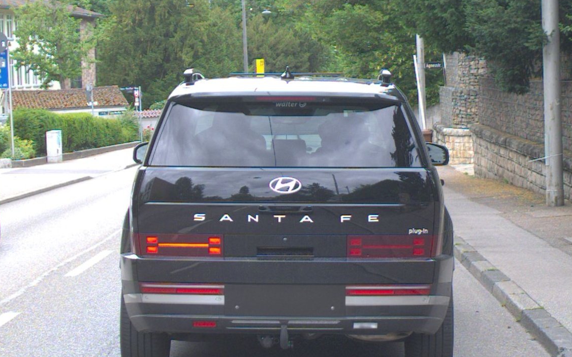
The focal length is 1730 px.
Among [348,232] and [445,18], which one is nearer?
[348,232]

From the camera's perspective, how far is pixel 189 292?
8969 millimetres

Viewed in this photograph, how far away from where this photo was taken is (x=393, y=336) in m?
8.89

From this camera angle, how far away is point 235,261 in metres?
8.73

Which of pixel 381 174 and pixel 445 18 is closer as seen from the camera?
pixel 381 174

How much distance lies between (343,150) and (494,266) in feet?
24.7

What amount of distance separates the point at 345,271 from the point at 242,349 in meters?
1.82

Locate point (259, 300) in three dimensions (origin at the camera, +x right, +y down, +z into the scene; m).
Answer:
(-0.14, 0.62, 8.88)

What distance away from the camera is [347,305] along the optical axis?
8796 mm

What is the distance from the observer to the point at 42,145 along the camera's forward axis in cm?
5571

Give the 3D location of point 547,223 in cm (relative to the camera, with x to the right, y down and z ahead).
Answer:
(323, 55, 2135)

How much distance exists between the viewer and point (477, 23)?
28459 mm

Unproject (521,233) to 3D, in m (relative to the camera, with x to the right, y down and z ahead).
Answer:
(2.72, 0.63, 19.99)

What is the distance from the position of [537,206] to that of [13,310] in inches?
498

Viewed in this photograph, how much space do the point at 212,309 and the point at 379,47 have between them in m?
51.5

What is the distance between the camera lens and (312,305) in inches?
352

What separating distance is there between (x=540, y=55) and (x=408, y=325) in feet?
54.7

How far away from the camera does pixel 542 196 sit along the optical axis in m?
27.2

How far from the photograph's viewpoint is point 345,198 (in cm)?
882

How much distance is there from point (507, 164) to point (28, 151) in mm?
24173

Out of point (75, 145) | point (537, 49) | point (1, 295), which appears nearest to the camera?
point (1, 295)

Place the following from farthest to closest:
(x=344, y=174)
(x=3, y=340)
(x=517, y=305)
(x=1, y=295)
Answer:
1. (x=1, y=295)
2. (x=517, y=305)
3. (x=3, y=340)
4. (x=344, y=174)

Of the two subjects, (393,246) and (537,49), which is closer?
(393,246)
